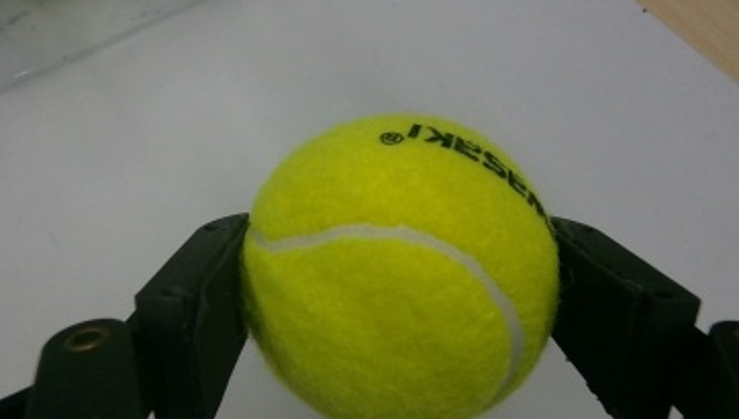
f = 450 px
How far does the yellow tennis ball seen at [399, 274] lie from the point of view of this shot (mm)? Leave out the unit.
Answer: 70
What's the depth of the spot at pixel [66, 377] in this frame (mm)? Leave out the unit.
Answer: 54
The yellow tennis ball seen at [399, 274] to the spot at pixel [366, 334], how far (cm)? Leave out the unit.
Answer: 1.1
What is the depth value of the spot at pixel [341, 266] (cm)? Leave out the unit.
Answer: 7.1
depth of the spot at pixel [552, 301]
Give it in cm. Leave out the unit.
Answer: 8.1
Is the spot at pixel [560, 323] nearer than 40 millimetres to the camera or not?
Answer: No
